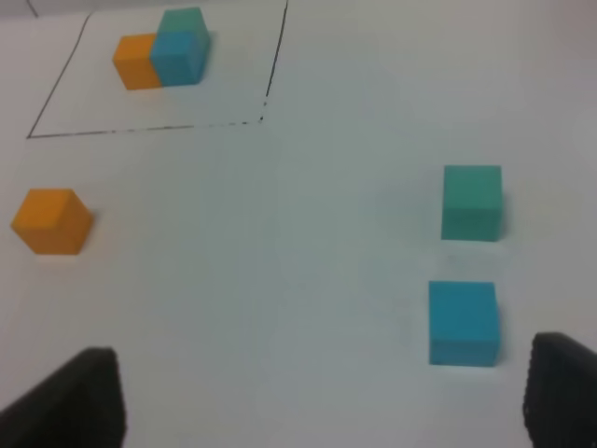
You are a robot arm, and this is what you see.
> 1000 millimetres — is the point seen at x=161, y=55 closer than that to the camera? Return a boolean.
True
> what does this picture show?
it shows a view from a gripper looking at coloured blocks on a light surface, with some of them inside a black-lined area.
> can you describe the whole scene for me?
several orange, blue and teal-green blocks sit on a pale, plain surface. three of them are grouped together inside a thin black outline at the top left, while the others are spread out. dark, blurry shapes, likely the gripper's fingers, poke in at the bottom left and right corners.
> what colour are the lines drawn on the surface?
black
